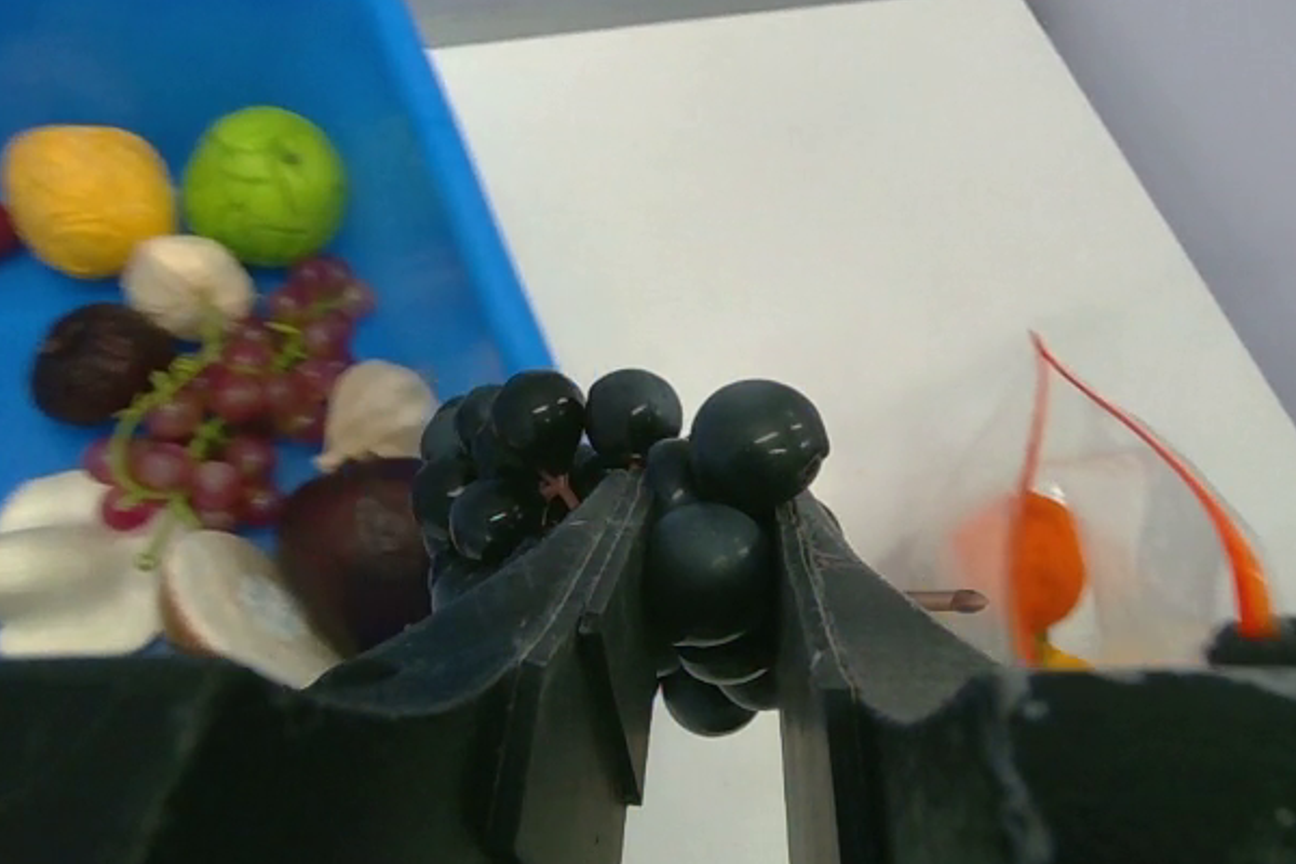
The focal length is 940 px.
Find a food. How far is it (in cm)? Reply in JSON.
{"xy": [87, 182], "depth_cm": 36.9}
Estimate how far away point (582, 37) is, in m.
0.582
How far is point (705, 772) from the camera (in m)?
0.434
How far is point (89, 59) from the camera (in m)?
0.373
